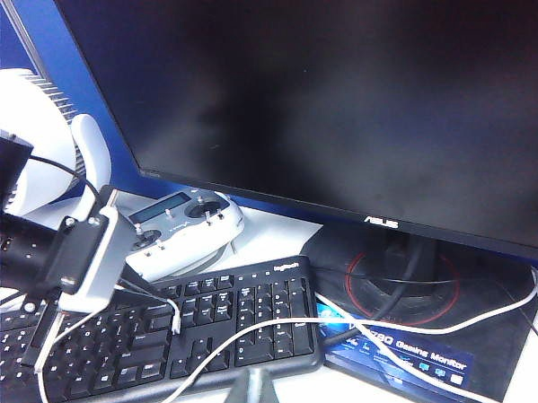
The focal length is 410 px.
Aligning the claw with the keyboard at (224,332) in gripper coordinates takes 6.6 centimetres to the left and 24.4 centimetres down.
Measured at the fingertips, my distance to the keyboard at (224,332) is 34.4 centimetres.
